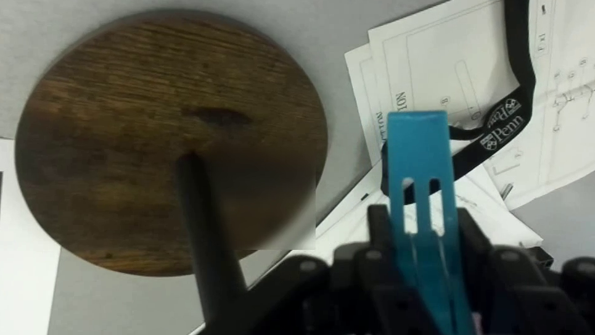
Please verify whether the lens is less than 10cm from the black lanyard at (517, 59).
no
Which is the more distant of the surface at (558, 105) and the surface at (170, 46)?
The farther one is the surface at (558, 105).
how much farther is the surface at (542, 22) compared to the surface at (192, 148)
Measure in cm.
Roughly 4.3cm farther from the camera.
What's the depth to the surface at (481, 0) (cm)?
28.0cm from the camera.
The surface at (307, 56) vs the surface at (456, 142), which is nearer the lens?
Should be the surface at (307, 56).
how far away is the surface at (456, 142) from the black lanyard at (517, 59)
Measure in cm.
roughly 7.0cm
